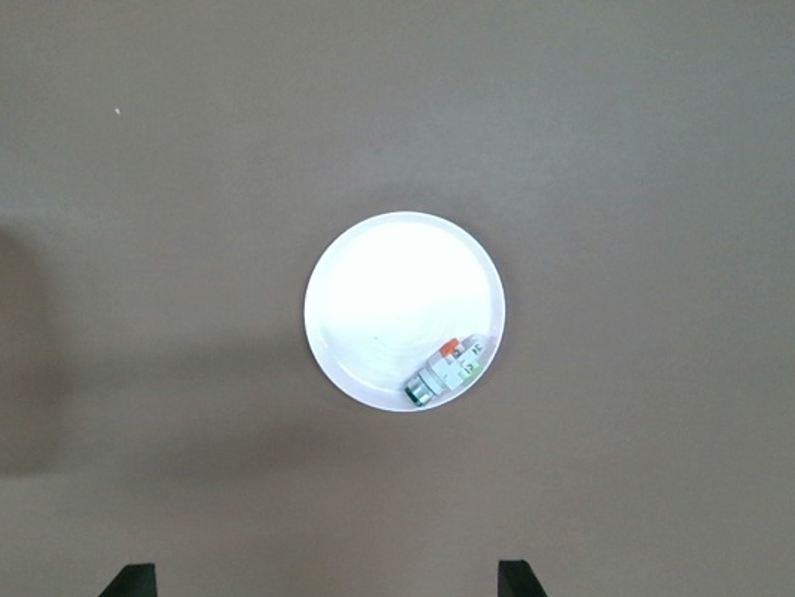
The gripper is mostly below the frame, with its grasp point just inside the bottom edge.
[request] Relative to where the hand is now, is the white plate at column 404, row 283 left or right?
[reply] right
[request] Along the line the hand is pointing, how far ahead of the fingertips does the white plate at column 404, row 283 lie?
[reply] 15.5 inches
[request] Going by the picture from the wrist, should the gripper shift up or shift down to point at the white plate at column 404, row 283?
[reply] up
